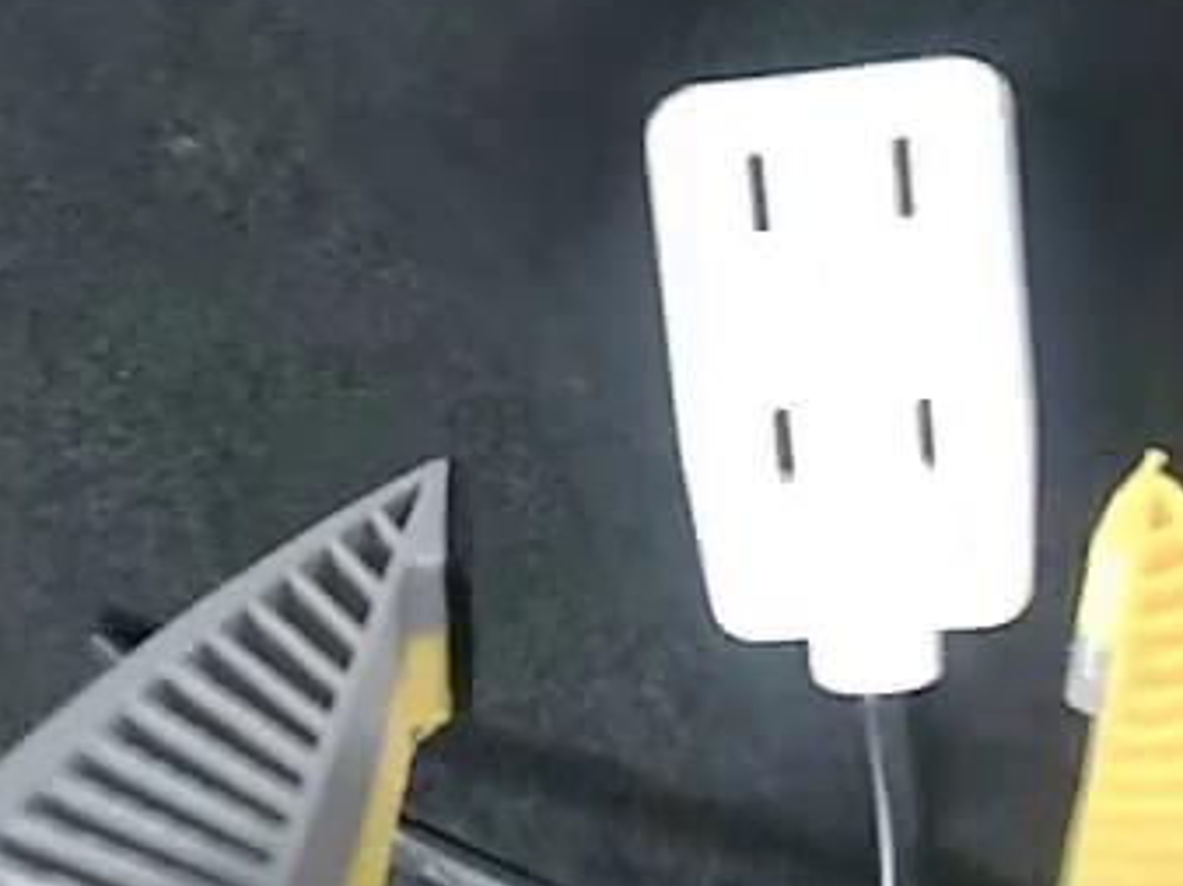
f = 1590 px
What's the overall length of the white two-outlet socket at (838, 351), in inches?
1.9 inches.
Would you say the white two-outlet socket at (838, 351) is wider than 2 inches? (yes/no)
No.
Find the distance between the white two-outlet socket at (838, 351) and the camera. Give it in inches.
4.9 inches.
